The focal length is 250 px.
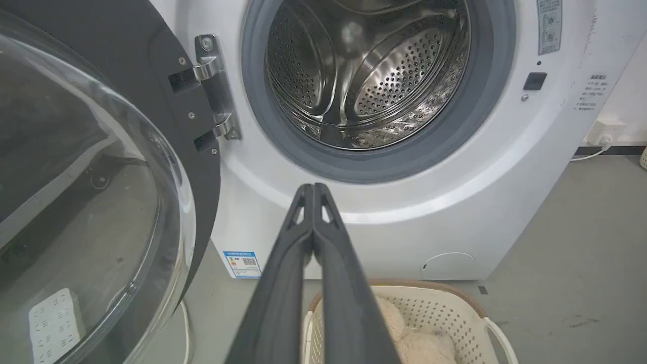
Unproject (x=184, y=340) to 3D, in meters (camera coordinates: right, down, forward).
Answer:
(-0.295, 0.359, 0.520)

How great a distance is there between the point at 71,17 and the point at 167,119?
10.5 centimetres

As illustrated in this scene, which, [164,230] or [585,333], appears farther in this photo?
[585,333]

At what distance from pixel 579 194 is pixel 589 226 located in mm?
148

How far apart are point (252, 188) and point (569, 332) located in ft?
2.349

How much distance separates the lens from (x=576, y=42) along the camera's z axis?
264mm

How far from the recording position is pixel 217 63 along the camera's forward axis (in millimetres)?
306

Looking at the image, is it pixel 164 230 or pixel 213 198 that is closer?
pixel 164 230

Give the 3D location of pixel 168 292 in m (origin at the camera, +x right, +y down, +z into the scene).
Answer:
(-0.138, 0.108, 0.221)

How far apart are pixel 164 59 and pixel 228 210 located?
27.6 centimetres

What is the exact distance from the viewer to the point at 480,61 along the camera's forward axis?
0.311 m

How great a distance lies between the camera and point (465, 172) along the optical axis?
1.289ft

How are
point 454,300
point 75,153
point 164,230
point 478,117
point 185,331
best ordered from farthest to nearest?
1. point 185,331
2. point 454,300
3. point 478,117
4. point 164,230
5. point 75,153

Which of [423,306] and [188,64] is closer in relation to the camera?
[188,64]

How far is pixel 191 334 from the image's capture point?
532mm

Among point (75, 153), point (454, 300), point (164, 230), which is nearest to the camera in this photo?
point (75, 153)

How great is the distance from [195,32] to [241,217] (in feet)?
0.986

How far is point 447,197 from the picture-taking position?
1.371ft

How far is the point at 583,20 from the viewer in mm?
249

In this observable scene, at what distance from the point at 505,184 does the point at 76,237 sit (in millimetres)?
550

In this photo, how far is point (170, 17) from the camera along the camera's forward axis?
0.266 m

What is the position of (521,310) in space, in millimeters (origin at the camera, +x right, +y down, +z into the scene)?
(450, 304, 527)

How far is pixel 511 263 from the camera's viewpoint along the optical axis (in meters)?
0.619
